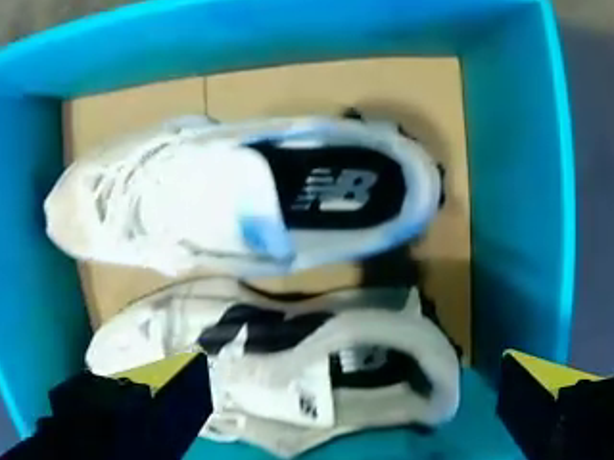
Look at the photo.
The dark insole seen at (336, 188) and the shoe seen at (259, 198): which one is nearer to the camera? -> the shoe
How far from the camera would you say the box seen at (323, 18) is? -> 0.214 metres
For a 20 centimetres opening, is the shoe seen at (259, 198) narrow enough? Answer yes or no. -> yes
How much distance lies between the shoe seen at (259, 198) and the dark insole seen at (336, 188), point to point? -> 0.087 metres
